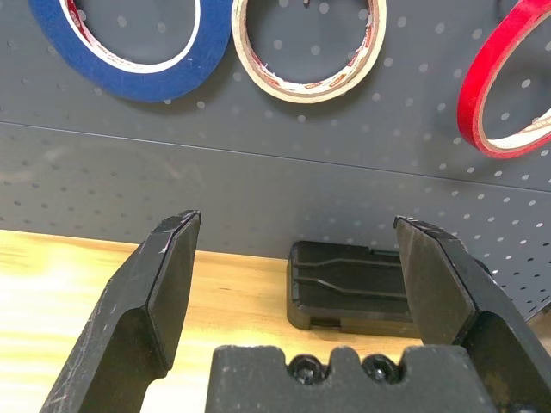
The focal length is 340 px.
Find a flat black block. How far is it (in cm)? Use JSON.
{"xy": [353, 288], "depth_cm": 30.5}
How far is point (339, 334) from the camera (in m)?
0.30
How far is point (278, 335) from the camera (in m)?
0.29
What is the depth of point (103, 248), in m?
0.34
